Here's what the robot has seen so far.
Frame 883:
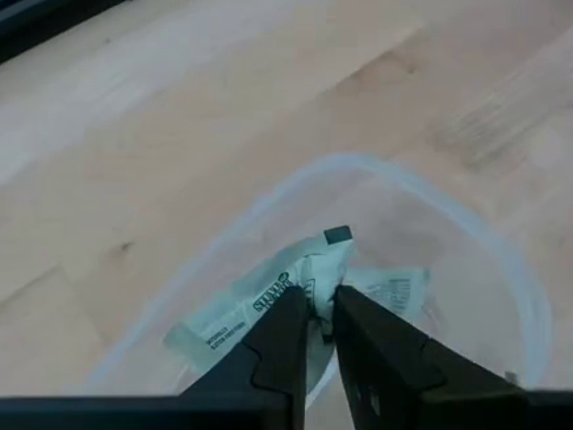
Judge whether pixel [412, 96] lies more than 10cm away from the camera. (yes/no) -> yes
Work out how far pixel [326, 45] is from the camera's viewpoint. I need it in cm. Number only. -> 21.5
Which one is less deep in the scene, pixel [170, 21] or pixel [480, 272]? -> pixel [480, 272]
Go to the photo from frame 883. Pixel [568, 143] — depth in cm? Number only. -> 19.6
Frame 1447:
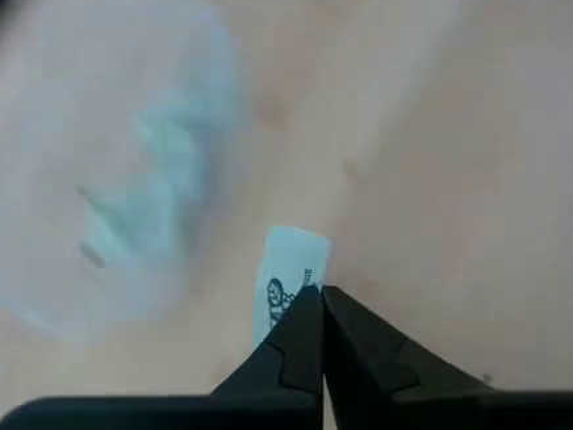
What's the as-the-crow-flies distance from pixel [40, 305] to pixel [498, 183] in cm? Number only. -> 21.8
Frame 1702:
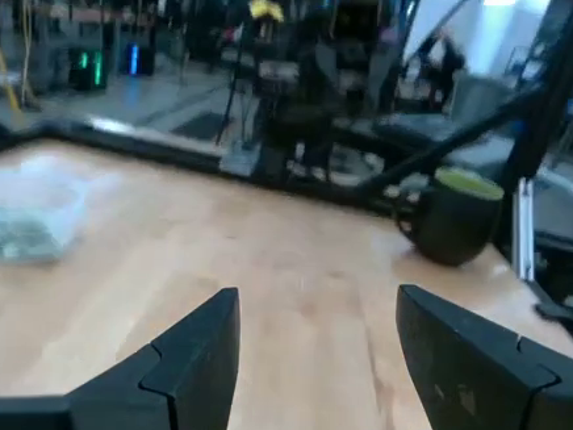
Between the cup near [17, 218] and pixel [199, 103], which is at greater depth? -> pixel [199, 103]
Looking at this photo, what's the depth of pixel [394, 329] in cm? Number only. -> 38.9
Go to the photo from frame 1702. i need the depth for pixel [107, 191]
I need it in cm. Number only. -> 52.6
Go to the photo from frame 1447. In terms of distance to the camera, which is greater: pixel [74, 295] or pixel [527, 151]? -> pixel [74, 295]
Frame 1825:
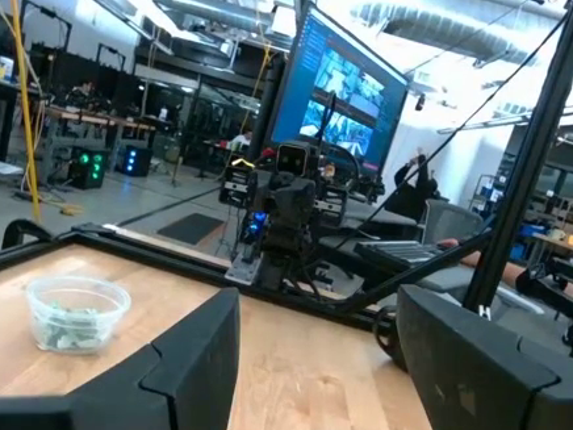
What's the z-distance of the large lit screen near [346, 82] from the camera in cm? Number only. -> 138.3
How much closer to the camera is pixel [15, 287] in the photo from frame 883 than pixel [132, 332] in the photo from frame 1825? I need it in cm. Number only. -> 34.6
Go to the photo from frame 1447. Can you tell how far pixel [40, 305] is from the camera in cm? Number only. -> 21.2
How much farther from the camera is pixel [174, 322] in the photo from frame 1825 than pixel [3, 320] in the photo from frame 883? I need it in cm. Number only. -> 40.6
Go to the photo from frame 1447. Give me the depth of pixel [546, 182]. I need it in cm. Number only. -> 14.7
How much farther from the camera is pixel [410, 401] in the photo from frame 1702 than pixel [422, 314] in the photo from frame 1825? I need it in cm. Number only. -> 22.0
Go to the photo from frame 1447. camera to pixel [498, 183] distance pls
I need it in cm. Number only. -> 15.2
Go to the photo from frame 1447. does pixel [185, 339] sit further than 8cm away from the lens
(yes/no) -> yes
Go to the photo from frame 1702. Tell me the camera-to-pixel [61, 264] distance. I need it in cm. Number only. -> 36.9
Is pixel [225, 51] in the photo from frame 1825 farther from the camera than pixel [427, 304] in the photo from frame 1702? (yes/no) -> yes
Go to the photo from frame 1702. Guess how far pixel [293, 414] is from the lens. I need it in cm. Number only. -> 27.5
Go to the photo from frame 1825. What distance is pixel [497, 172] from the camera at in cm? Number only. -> 501.9
